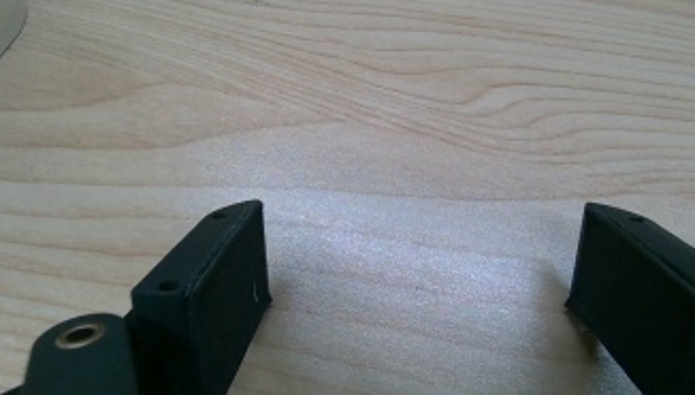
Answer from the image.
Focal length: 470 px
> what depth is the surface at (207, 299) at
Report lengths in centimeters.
6.6 centimeters
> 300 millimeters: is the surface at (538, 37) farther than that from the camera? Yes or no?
no
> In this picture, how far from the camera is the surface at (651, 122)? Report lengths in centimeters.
12.4 centimeters
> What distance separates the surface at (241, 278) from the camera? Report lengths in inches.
3.1 inches
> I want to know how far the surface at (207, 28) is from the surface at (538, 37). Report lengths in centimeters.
10.6 centimeters
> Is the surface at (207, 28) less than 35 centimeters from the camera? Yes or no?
yes
